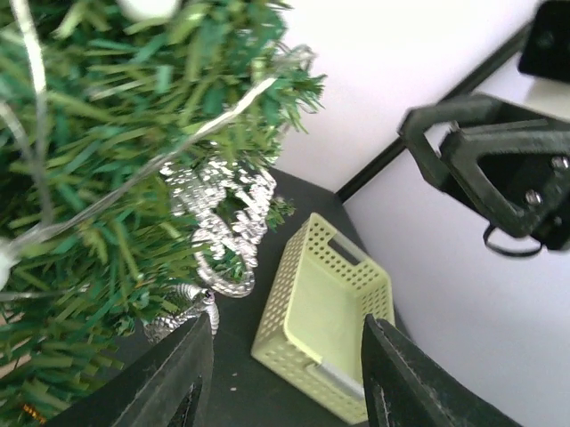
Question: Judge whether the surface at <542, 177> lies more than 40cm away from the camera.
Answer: No

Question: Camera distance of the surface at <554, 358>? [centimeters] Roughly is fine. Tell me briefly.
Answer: The camera sees the surface at <554, 358> at a depth of 64cm.

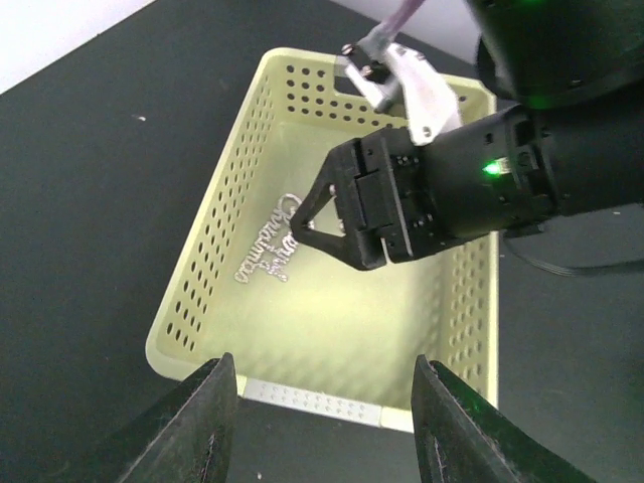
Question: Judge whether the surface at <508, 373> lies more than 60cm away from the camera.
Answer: No

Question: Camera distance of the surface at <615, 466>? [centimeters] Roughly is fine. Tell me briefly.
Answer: The camera sees the surface at <615, 466> at a depth of 29cm.

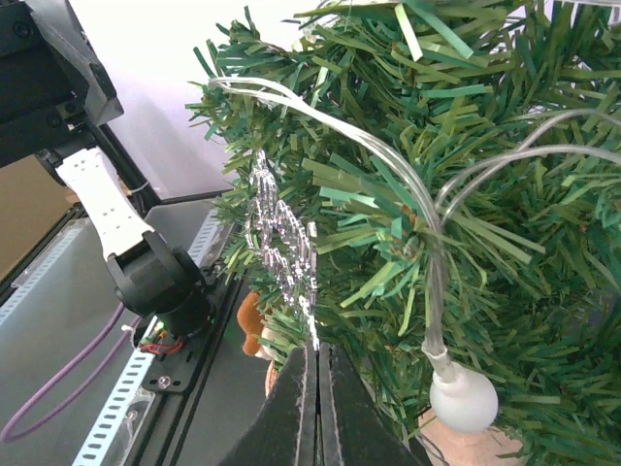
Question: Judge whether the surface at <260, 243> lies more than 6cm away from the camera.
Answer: Yes

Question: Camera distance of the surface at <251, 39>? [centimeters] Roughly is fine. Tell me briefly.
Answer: The camera sees the surface at <251, 39> at a depth of 12cm.

